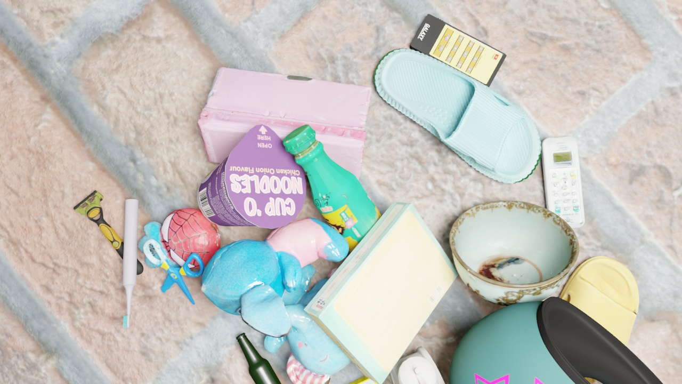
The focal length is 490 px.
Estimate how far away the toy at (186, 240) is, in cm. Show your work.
Endpoints: (159, 240), (221, 240)
Real size ≈ 9.0 cm
Size in pixels = 221 - 159 = 62 px
Distance = focal length × real size / size in pixels = 490 × 9.0 / 62 = 71.1 cm
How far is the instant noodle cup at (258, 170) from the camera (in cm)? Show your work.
Endpoints: (281, 139), (210, 220)
Real size ≈ 14.8 cm
Size in pixels = √((281 - 210)² + (220 - 139)²) = 108 px
Distance = focal length × real size / size in pixels = 490 × 14.8 / 108 = 67.1 cm
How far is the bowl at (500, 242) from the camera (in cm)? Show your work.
Endpoints: (451, 253), (579, 253)
Real size ≈ 17.3 cm
Size in pixels = 579 - 451 = 128 px
Distance = focal length × real size / size in pixels = 490 × 17.3 / 128 = 66.2 cm
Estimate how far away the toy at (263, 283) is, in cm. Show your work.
Endpoints: (323, 222), (246, 323)
Real size ≈ 16.5 cm
Size in pixels = √((323 - 246)² + (323 - 222)²) = 127 px
Distance = focal length × real size / size in pixels = 490 × 16.5 / 127 = 63.7 cm
